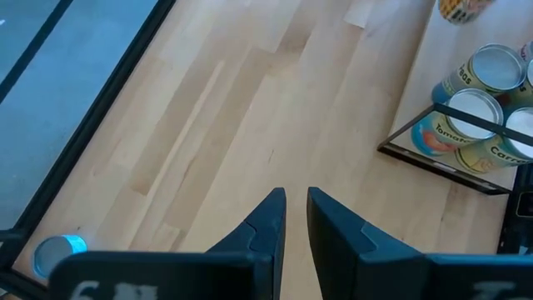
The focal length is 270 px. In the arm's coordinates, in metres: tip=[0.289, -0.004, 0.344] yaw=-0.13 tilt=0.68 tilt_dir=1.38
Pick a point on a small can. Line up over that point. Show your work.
Small can: at (496, 153)
Going straight down, the gripper lands at: (266, 234)
Offset right in the picture ≈ 0.295 m
Offset up in the picture ≈ 0.093 m
Picture right, in the arm's axes = (cos(yaw), sin(yaw)) = (cos(-0.13), sin(-0.13)) = (0.992, -0.130)
Picture up, in the arm's axes = (-sin(yaw), cos(yaw)) = (0.130, 0.992)
Move = offset right · picture right + offset up · picture up = 0.295 · (0.992, -0.130) + 0.093 · (0.130, 0.992) = (0.305, 0.054) m
Goal = tip + move = (0.289, -0.004) + (0.305, 0.054) = (0.594, 0.050) m
Distance to move = √(0.305² + 0.054²) = 0.310 m
Lined up already (within 0.02 m)? 0.310 ≥ 0.02, so no
